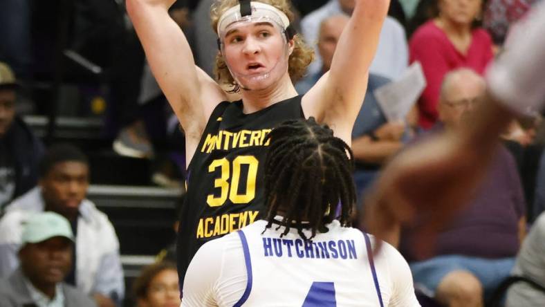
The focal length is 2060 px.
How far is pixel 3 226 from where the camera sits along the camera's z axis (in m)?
11.9

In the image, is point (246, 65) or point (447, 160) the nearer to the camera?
point (447, 160)

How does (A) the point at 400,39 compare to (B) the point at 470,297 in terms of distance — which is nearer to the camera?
(B) the point at 470,297

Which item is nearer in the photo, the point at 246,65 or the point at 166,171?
the point at 246,65

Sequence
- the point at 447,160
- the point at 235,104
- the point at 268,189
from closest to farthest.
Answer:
the point at 447,160
the point at 268,189
the point at 235,104

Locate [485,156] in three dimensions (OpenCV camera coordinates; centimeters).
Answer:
(26, 0, 254)

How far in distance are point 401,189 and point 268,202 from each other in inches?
143

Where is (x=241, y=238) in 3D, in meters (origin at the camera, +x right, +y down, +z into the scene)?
(-0.09, 0.25, 6.14)

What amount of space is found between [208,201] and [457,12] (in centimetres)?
781

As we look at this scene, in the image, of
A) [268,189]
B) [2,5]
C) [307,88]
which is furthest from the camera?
[2,5]

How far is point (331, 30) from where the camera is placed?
1313 centimetres

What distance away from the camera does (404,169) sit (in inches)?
102

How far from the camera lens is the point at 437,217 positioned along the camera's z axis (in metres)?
2.61

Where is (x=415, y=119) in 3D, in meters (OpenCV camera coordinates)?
(0.99, -0.23, 14.30)

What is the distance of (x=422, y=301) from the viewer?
1090 cm

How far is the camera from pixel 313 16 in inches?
586

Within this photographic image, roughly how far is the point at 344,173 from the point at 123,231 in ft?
29.6

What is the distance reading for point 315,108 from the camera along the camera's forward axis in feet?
23.8

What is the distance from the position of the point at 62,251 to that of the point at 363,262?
533cm

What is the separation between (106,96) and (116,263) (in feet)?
12.5

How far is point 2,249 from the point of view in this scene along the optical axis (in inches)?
468

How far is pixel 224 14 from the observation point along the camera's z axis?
7410 millimetres

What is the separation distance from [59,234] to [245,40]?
14.0ft
